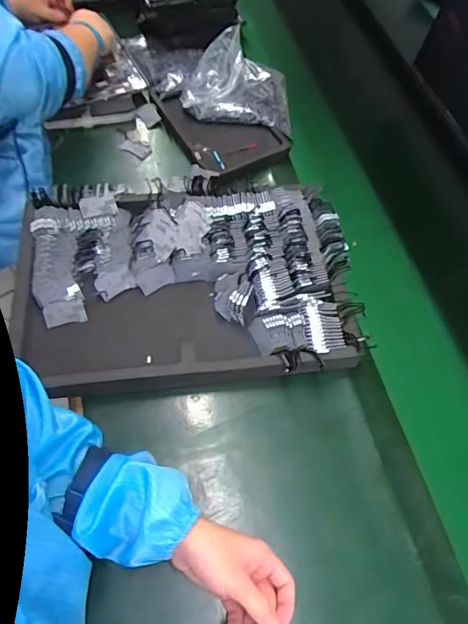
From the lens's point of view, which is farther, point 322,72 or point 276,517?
point 322,72

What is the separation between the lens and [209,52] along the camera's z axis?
0.79 meters

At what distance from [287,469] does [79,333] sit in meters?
0.31

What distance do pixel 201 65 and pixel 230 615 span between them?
0.82m

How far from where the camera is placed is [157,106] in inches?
30.99

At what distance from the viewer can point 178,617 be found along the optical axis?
45.4 cm

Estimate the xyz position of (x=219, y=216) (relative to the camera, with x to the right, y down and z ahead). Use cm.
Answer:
(-2.0, -13.7, 63.5)

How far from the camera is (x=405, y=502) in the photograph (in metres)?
0.50

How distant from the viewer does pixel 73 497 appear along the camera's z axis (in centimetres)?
43.5

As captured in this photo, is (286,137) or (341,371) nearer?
(341,371)

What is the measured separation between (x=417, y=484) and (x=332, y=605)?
0.16 metres

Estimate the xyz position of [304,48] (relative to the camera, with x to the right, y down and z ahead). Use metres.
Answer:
(0.208, -0.774, 1.306)

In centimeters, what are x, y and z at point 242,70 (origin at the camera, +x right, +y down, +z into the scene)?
(1.6, -43.2, 79.7)

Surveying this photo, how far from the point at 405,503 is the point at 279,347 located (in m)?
0.22

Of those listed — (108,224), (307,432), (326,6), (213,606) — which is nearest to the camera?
(213,606)

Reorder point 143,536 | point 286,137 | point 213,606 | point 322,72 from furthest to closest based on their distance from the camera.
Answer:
1. point 322,72
2. point 286,137
3. point 213,606
4. point 143,536

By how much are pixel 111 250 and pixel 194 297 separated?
5.09 inches

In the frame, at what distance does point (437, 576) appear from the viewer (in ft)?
1.54

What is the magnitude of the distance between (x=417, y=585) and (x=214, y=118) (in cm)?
73.2

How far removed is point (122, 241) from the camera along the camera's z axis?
0.60 meters

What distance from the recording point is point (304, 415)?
0.55 metres

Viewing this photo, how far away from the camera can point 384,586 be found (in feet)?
1.53

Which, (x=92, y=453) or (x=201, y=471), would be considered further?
(x=201, y=471)
